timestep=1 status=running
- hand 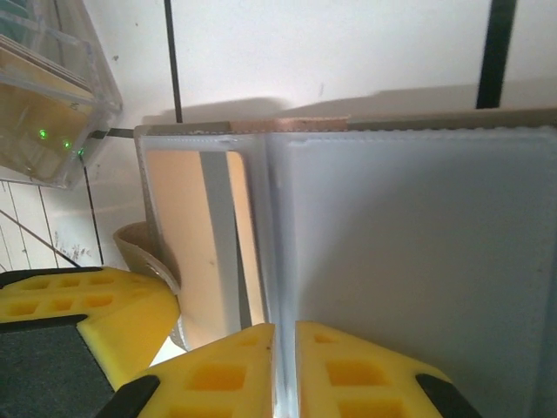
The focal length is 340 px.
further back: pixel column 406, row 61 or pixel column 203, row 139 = pixel column 203, row 139
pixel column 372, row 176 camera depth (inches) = 2.8
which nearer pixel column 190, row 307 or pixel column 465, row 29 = pixel column 465, row 29
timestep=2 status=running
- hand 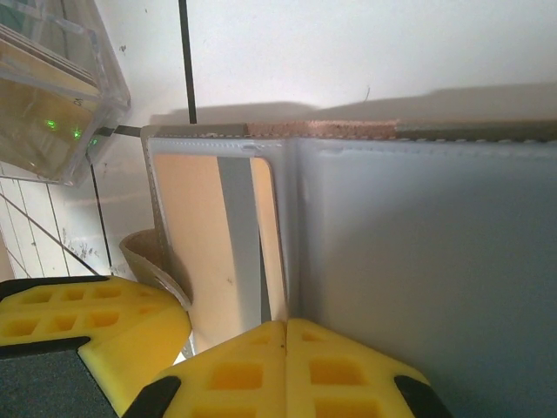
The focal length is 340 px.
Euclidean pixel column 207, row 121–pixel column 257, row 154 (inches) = 1.4
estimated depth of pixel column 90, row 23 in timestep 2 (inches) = 5.4
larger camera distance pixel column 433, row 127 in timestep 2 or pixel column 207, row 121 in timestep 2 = pixel column 207, row 121 in timestep 2
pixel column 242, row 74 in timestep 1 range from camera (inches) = 4.0
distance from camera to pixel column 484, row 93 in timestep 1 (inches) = 2.5
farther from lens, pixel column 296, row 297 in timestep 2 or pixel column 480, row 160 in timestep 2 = pixel column 296, row 297 in timestep 2
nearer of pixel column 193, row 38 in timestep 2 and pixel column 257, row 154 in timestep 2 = pixel column 257, row 154 in timestep 2
